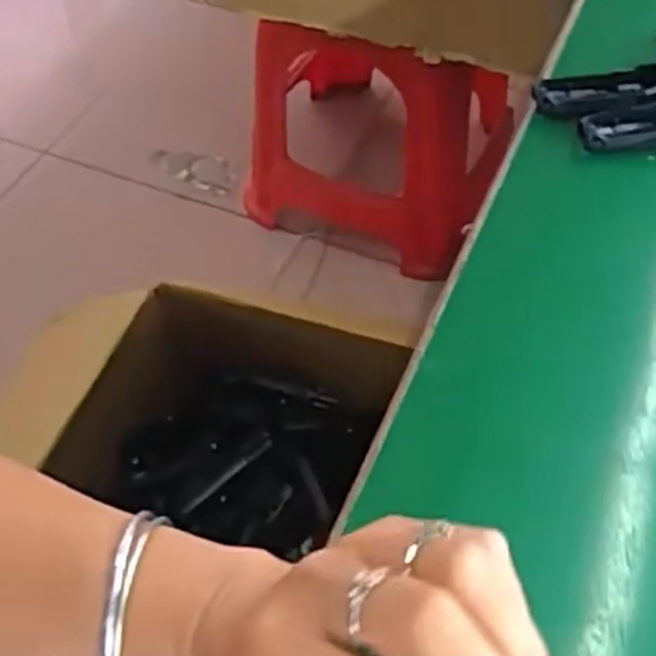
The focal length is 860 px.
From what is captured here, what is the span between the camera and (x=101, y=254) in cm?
160.6

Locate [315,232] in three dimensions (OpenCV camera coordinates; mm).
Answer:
(-17, -162, 1433)

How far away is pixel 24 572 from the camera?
0.352 meters

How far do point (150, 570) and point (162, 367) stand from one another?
77.2 centimetres

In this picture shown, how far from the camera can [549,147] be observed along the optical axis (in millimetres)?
533

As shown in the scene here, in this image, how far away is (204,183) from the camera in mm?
1520

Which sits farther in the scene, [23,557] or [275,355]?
[275,355]

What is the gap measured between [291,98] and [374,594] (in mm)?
1499

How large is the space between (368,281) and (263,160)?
265 millimetres

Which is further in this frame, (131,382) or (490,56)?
(131,382)

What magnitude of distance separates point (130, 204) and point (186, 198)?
0.111m

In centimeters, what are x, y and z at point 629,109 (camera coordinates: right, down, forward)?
(19.7, -14.3, 53.0)

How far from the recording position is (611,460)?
1.425ft

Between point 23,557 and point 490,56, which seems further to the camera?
point 490,56

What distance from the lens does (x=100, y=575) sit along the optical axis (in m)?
0.344

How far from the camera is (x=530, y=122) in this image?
1.802ft

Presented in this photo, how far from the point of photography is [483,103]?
1.494 metres

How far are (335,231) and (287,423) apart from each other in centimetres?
42.8

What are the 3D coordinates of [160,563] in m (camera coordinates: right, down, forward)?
(-0.060, 0.084, 0.347)

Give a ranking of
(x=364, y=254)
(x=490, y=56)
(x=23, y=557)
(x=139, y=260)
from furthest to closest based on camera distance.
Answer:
(x=139, y=260) → (x=364, y=254) → (x=490, y=56) → (x=23, y=557)

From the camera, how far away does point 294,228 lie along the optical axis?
1.447 metres

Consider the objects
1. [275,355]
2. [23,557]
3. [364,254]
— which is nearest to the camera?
[23,557]

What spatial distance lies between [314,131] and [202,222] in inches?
12.42
